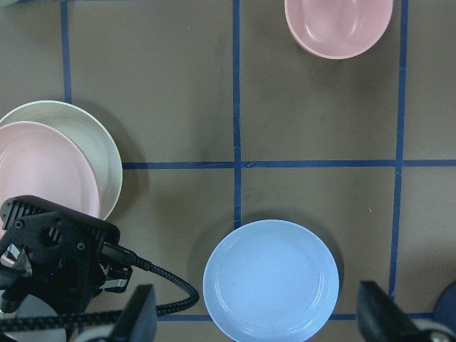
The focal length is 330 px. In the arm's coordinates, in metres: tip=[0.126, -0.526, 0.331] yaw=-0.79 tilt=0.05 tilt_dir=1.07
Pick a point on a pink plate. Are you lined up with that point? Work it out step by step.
Pink plate: at (333, 28)
Where the gripper would land: (241, 198)
Gap right in the picture ≈ 0.132 m
Gap up in the picture ≈ 0.242 m
Picture right, in the arm's axes = (cos(yaw), sin(yaw)) = (cos(-0.79), sin(-0.79)) = (0.704, -0.710)
Picture up, in the arm's axes = (-sin(yaw), cos(yaw)) = (0.710, 0.704)
Move = gap right × picture right + gap up × picture up = 0.132 × (0.704, -0.710) + 0.242 × (0.710, 0.704) = (0.265, 0.077) m
Goal = tip + move = (0.126, -0.526) + (0.265, 0.077) = (0.391, -0.449) m
Distance to move = √(0.265² + 0.077²) = 0.276 m
Lined up (within 0.02 m)? 0.276 ≥ 0.02, so no
